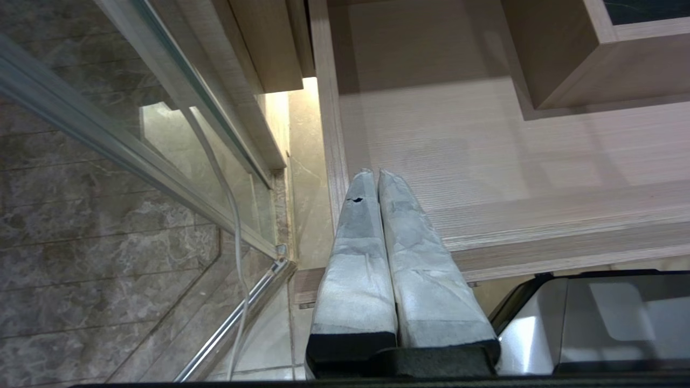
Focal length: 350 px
Input: In this image, is point <348, 98> over 40 inches away from the camera?
Output: no
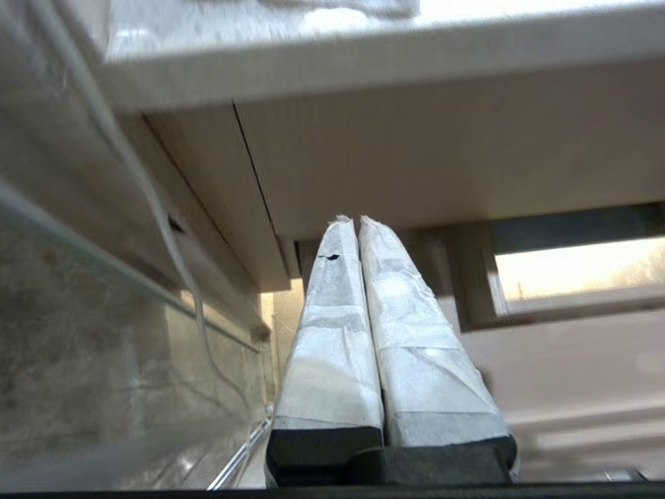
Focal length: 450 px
Input: In this image, is point <358, 105> over 30 inches away from the camera?
Output: no
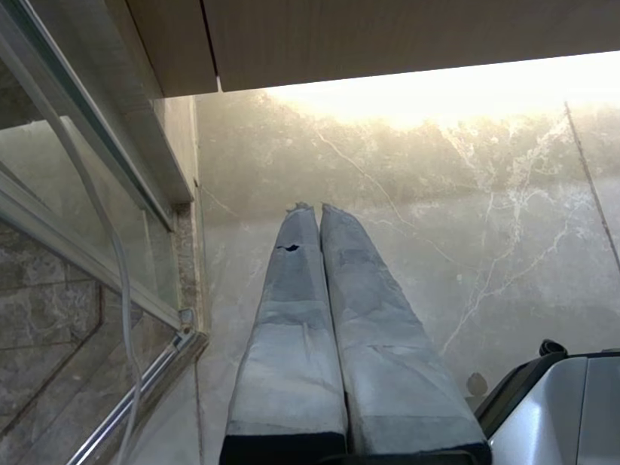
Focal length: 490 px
Input: In this image, is point <575, 129> over 60 inches away from the camera?
Output: no
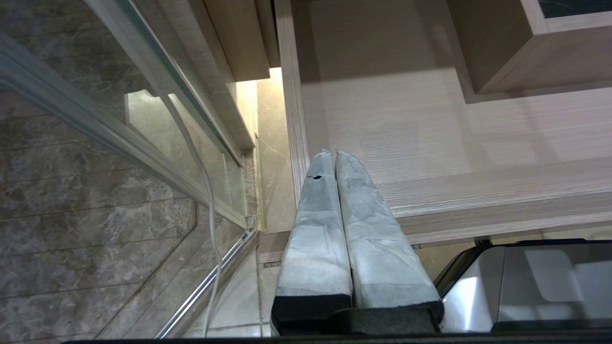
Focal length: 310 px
Input: In this image, is point <286, 28> over 20 inches away from the camera?
Output: no
